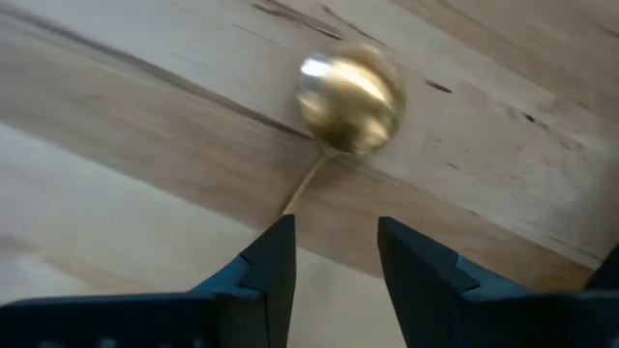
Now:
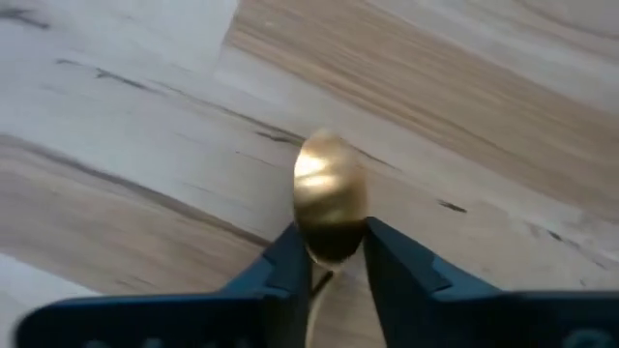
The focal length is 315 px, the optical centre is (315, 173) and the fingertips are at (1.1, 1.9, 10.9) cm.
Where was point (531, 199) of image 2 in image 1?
[511, 82]
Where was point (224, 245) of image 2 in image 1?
[223, 120]
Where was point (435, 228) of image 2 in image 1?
[421, 107]
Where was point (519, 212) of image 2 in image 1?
[499, 94]
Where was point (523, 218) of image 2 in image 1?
[502, 100]
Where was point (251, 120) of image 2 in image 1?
out of view
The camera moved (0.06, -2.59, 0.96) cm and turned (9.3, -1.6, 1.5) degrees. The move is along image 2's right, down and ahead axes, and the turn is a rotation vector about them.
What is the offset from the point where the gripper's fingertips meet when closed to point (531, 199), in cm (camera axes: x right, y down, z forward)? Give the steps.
In image 1: (511, 82)
Lens distortion: small
With the camera's turn undone = (511, 82) rotated by (-9.3, 1.6, -1.5) degrees = (515, 129)
Shift in y = 129 - 199 = -70 px
Pixels from centre = 129 - 173 = -44 px
Depth = (focal length · move down - pixels from centre · move ahead) / shift = (315 · (-2.59) - (-44) · 0.96) / (-70) = (-815.85 - (-42.24)) / (-70) = -773.61 / (-70) = 11.1 cm
Right of the camera = (x - centre x) · depth / focal length = (531 - 315) · 11.1 / 315 = 7.6 cm
Down from the camera = (y - centre y) · depth / focal length = (199 - 173) · 11.1 / 315 = 0.9 cm
From the fingertips = (right, down, depth) - fingertips = (7.6, 0.9, 11.1) - (1.1, 1.9, 10.9) = (6.5, -1.0, 0.2) cm
Between the fingers? no
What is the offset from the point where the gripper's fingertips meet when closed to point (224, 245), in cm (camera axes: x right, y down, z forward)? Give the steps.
In image 1: (223, 120)
Lens distortion: small
With the camera's turn undone = (223, 120) rotated by (-9.3, 1.6, -1.5) degrees = (233, 174)
Shift in y = 174 - 245 = -71 px
Pixels from centre = 174 - 173 = 1 px
Depth = (focal length · move down - pixels from centre · move ahead) / shift = (315 · (-2.59) - 1 · 0.96) / (-71) = (-815.85 - 0.96) / (-71) = -816.81 / (-71) = 11.5 cm
Right of the camera = (x - centre x) · depth / focal length = (224 - 315) · 11.5 / 315 = -3.3 cm
Down from the camera = (y - centre y) · depth / focal length = (245 - 173) · 11.5 / 315 = 2.6 cm
From the fingertips = (right, down, depth) - fingertips = (-3.3, 2.6, 11.5) - (1.1, 1.9, 10.9) = (-4.4, 0.7, 0.6) cm
Between the fingers? maybe
